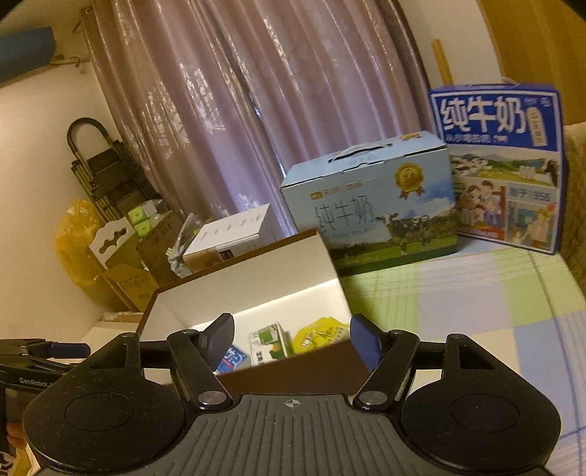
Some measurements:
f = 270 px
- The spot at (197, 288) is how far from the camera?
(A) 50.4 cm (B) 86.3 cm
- A
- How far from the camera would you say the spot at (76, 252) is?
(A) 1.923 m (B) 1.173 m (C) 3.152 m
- B
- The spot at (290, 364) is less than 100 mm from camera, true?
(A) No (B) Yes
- A
